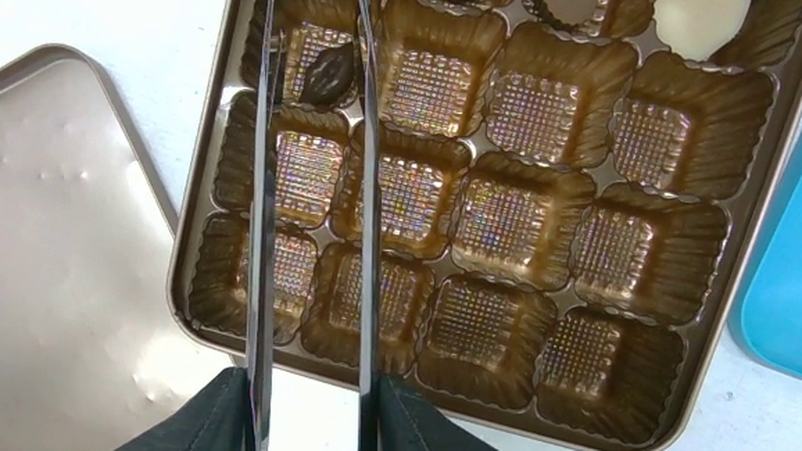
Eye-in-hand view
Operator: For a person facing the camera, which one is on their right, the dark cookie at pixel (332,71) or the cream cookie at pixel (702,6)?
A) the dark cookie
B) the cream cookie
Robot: A
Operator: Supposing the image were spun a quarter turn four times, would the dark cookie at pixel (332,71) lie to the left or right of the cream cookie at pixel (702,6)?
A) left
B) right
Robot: A
